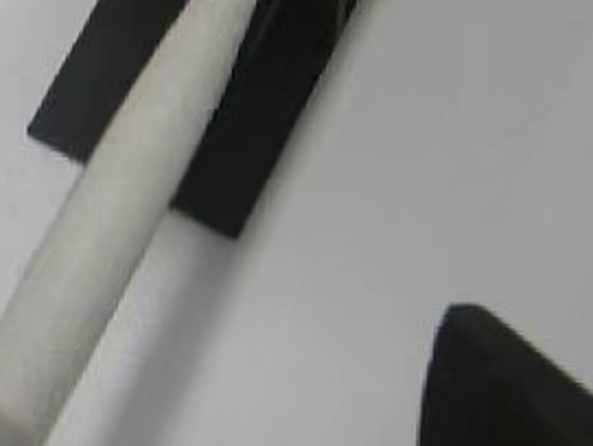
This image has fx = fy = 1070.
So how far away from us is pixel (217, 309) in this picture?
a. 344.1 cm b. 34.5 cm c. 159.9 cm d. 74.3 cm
b
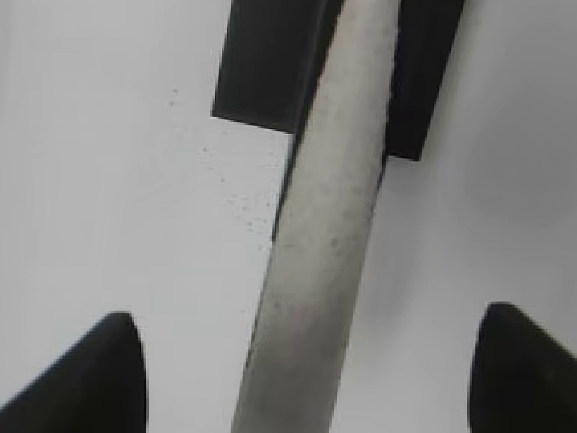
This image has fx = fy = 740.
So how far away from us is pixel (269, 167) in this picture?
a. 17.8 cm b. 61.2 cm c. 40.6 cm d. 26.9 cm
d
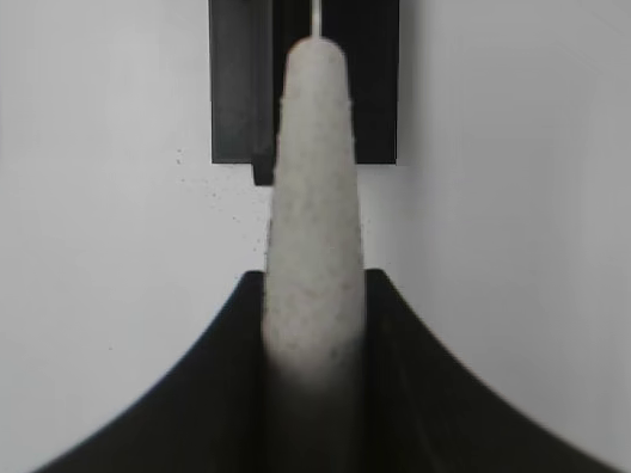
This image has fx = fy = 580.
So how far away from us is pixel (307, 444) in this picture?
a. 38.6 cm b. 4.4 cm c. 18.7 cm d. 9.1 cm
d
